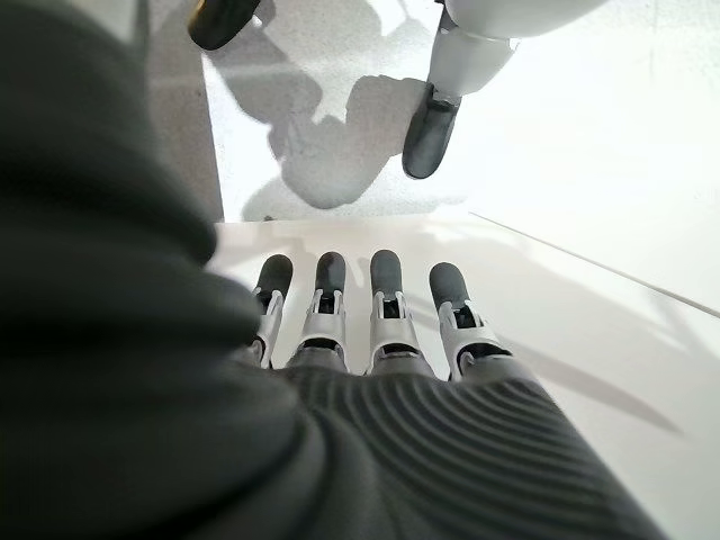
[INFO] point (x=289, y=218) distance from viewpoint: 0.57 m
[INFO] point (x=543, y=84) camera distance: 0.49 m
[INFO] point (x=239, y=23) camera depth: 0.48 m
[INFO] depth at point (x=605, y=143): 0.49 m
